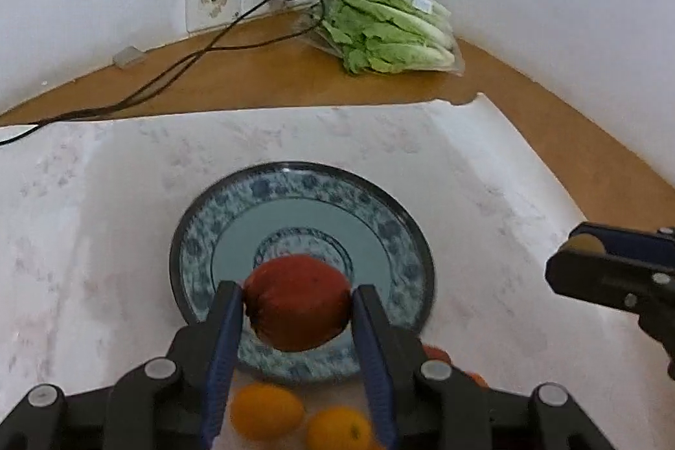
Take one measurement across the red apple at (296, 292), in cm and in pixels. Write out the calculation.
True size: about 3.0 cm
Edge pixels: (293, 254), (303, 351)
Size in pixels = sqrt((303 - 293)^2 + (351 - 254)^2) = 98 px
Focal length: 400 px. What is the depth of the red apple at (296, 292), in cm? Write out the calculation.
Distance from the camera = focal length * true size / size in pixels = 400 * 3.0 / 98 = 12.2 cm
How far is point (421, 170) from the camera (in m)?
0.355
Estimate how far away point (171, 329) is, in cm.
22.6
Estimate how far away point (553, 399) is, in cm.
6.2
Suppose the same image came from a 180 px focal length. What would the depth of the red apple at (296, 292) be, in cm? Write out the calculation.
Distance from the camera = focal length * true size / size in pixels = 180 * 3.0 / 98 = 5.5 cm
